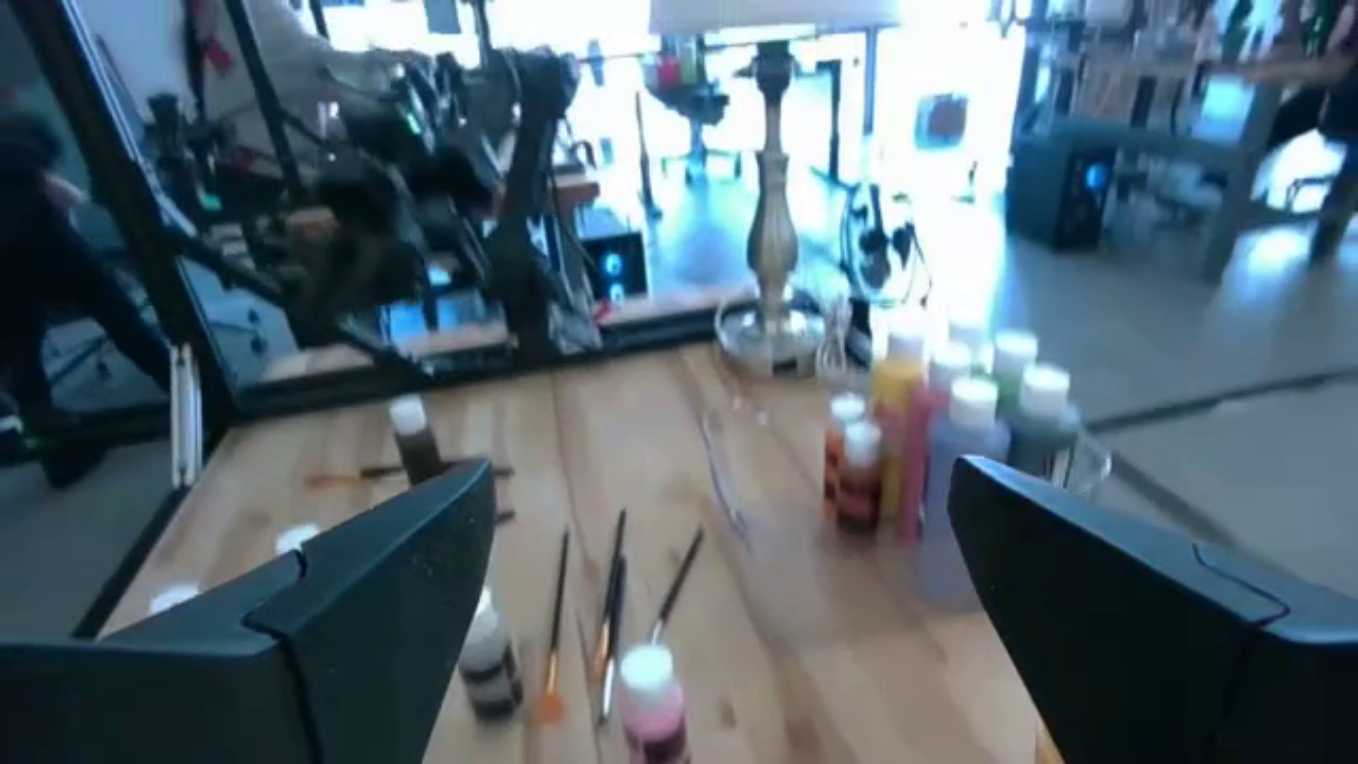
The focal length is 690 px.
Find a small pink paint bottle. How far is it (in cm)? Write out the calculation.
Location: (652, 692)
Opposite edges: (620, 707), (683, 702)
Span in the image = sqrt((683 - 620)**2 + (707 - 702)**2) = 63 px
Actual span ~ 3.2 cm
Depth = focal length * actual span / span in the image = 690 * 3.2 / 63 = 35.0 cm
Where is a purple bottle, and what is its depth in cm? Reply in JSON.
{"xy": [968, 433], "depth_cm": 42.4}
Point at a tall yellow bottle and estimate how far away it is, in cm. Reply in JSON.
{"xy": [898, 372], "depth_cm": 50.6}
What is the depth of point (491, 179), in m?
0.675
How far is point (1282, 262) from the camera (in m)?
3.097
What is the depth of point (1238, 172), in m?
2.750
